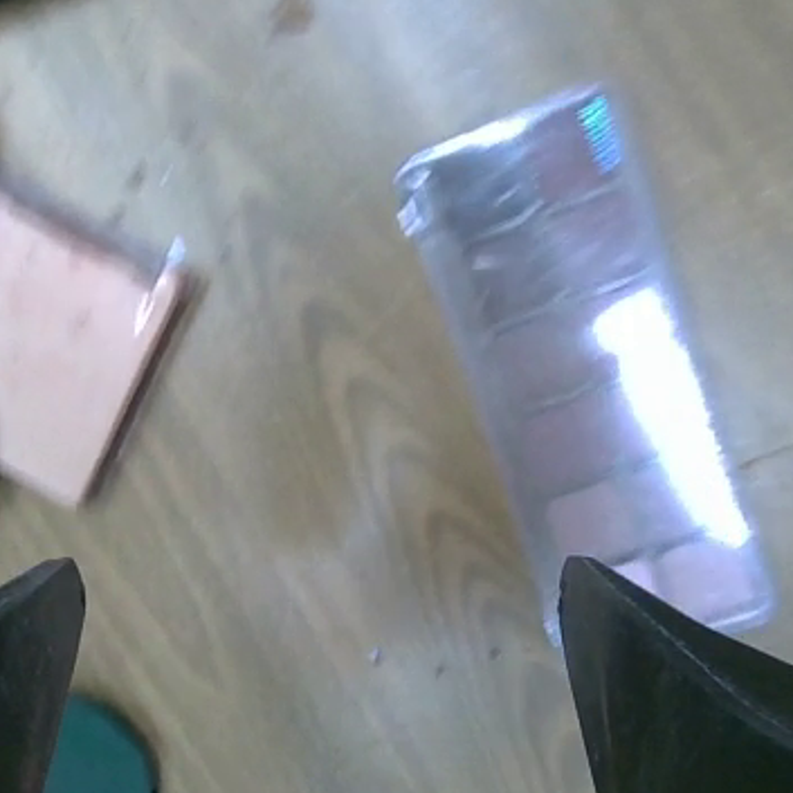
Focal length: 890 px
Q1. Where's the brown eyeshadow palette at x=529, y=216 relative to the claw, left or right?
A1. Right

Q2. What is the forward (approach-axis) distance from the jaw tips to the brown eyeshadow palette at x=529, y=216 in centimetres?
A2. 9.3 centimeters

